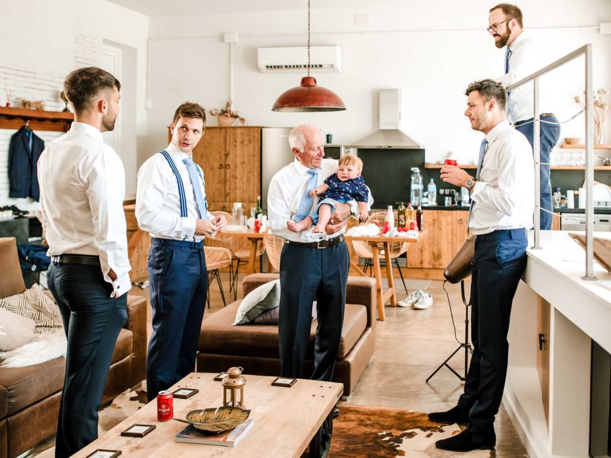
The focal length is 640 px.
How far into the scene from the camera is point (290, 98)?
5.89 meters

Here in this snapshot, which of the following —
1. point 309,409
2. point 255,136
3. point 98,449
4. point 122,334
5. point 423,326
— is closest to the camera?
point 98,449

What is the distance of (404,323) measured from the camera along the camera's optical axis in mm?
6460

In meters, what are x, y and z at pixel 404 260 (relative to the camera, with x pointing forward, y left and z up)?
(9.34, -1.45, -0.47)

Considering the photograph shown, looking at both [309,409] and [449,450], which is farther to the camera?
[449,450]

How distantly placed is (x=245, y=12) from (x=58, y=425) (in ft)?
28.0

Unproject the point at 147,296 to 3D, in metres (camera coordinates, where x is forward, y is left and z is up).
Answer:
(7.67, 1.91, -0.82)

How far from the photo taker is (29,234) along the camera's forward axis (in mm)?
7437

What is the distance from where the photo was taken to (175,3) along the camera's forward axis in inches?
375

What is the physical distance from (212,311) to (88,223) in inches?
172

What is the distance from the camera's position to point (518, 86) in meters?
4.02

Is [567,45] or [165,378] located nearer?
[165,378]

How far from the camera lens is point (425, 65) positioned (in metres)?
9.57

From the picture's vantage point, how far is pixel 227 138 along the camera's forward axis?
9719mm

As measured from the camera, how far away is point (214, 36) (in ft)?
33.8

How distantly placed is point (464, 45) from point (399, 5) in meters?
1.14

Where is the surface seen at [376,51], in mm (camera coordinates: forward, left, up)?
(9727, -1087, 2702)

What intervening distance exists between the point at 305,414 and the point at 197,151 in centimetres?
757

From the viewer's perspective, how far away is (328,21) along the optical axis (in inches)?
388

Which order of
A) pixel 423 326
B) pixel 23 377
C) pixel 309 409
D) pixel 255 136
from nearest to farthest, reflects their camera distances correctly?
pixel 309 409, pixel 23 377, pixel 423 326, pixel 255 136

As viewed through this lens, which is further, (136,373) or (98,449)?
(136,373)

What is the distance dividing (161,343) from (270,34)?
24.8ft

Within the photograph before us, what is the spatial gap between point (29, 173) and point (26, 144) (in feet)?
1.15
